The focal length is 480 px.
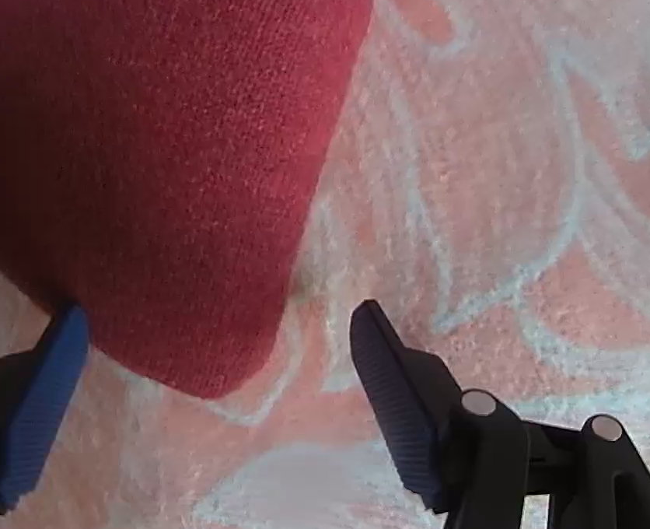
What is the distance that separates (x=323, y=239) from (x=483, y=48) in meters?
0.08

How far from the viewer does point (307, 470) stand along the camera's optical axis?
14.1 centimetres

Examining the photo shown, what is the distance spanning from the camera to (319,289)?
14.5 centimetres

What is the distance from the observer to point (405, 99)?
0.14m

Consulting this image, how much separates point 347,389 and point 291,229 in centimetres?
5.1

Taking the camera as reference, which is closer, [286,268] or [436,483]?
[436,483]

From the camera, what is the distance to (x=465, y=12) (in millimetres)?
131

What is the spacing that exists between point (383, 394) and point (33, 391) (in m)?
0.07

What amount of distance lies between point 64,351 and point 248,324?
0.06 metres

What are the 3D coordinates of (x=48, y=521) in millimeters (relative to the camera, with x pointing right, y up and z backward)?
(-119, -128, -174)

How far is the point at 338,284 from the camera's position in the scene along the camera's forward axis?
0.472 ft

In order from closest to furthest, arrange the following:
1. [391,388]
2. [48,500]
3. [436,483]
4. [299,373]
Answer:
[436,483] < [391,388] < [299,373] < [48,500]

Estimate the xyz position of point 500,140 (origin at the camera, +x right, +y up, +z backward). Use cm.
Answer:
(5.2, 3.3, -12.9)

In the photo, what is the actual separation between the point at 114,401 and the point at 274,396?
63 millimetres

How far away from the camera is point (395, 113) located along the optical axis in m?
0.14

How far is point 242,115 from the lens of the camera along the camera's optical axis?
0.12m

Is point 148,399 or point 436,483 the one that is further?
point 148,399

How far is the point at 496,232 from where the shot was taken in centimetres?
12.9

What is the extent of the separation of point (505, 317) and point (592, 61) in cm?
7.9

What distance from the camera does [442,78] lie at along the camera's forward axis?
0.440 feet

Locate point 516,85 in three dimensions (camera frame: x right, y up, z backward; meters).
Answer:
(0.059, 0.049, -0.127)

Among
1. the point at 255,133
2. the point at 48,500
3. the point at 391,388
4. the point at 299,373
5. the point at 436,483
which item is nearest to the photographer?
the point at 436,483
